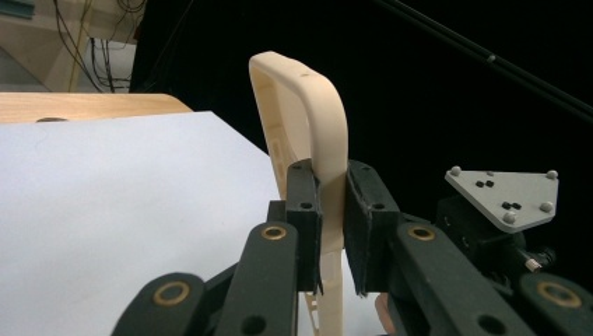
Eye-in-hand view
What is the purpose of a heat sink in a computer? A heat sink draws heat away from components such as the processor and disperses it into the surrounding air.
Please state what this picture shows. The picture shows a black robotic gripper grasping a beige plastic item with rounded corners beside a white-covered work surface.
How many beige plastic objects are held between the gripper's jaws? There is one beige plastic object held between the jaws.
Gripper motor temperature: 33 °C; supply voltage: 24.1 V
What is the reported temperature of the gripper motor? The reported gripper motor temperature is 33 °C.
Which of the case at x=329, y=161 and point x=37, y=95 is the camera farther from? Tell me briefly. The more distant is point x=37, y=95.
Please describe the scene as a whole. A black two-jawed gripper holds a beige plastic piece upright near a white surface with a wooden edge visible behind it. A dark backdrop fills much of the background, and cables hang in the upper left. On the right, a pale plate bearing small rounded markers is mounted on dark equipment.
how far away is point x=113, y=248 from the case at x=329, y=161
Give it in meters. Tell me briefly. It comes to 0.240 m.
